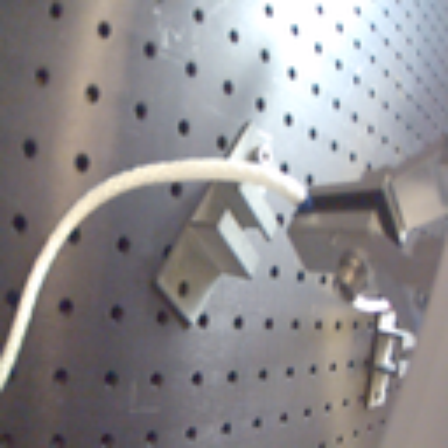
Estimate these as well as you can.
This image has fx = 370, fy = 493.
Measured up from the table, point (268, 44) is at 0.0 centimetres.
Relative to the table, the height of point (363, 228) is 10.6 centimetres.
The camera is 16.4 centimetres above the table.
